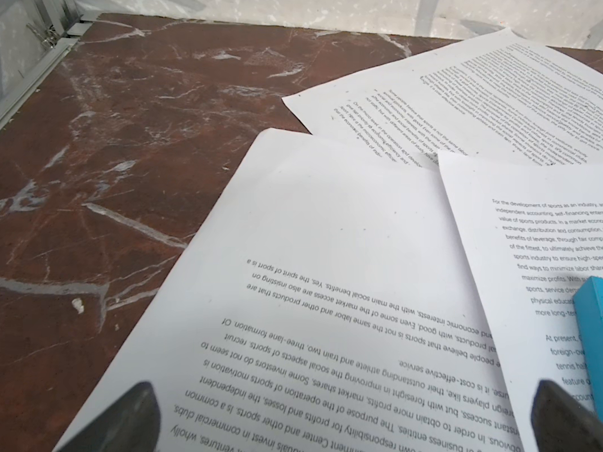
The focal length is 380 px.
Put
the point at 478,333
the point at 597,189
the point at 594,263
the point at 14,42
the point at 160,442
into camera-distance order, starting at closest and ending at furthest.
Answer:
the point at 160,442 < the point at 478,333 < the point at 594,263 < the point at 597,189 < the point at 14,42

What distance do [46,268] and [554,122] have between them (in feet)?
1.180

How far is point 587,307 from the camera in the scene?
182 mm

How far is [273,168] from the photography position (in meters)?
0.250

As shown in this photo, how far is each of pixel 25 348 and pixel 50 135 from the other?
0.143 meters

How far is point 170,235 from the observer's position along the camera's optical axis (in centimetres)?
22.1

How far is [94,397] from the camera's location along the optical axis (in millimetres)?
173

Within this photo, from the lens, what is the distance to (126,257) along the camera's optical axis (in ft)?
0.698

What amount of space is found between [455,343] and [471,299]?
26 mm

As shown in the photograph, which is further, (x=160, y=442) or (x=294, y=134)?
(x=294, y=134)

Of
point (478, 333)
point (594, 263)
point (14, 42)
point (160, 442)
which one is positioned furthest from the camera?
point (14, 42)

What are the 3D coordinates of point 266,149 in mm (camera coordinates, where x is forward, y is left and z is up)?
(260, 23, 50)

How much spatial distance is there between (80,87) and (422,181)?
0.875ft

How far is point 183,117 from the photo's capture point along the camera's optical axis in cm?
28.3

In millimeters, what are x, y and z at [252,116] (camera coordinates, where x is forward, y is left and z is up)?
(286, 35, 79)

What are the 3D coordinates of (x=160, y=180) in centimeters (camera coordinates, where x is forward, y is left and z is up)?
(24.6, 8.6, 2.8)

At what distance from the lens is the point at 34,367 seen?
0.592ft

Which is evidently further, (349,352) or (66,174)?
(66,174)

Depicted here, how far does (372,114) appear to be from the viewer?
28.5 centimetres

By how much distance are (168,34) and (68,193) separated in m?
0.191

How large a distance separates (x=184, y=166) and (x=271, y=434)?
0.159 meters

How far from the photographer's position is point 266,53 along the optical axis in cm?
34.1

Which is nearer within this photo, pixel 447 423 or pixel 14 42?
pixel 447 423
